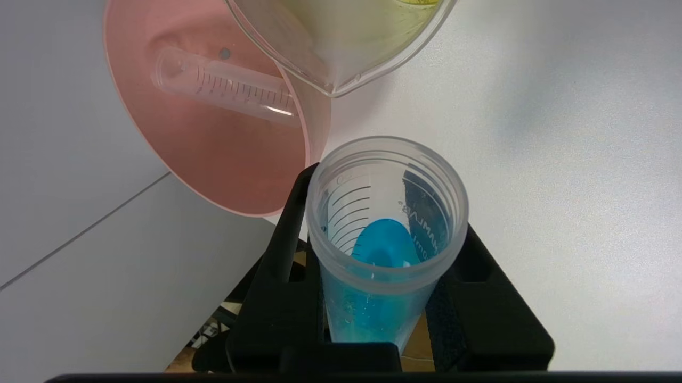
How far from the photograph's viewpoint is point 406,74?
21.7 centimetres

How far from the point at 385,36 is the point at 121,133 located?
10.18 inches

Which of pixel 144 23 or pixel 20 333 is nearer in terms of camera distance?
pixel 144 23

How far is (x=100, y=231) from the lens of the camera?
1.134ft

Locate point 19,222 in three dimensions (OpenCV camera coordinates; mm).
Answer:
(-251, 26, 269)

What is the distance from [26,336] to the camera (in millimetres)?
318

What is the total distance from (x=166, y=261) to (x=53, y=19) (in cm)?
32.6

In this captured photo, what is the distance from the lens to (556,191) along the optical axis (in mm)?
213

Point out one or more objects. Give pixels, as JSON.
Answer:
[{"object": "empty clear tube", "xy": [224, 85]}, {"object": "beaker lip", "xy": [341, 69]}]

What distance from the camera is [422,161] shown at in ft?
0.330

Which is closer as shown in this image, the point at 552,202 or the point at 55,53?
the point at 552,202

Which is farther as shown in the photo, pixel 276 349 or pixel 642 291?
pixel 642 291

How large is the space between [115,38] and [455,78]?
204 millimetres

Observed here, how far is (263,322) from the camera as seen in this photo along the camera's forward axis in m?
0.069

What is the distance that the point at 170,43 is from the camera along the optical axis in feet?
0.742

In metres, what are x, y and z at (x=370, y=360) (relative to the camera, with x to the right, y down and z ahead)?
(0.006, 0.031, 0.061)

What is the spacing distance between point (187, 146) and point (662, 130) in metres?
0.289

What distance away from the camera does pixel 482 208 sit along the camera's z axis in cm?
24.7
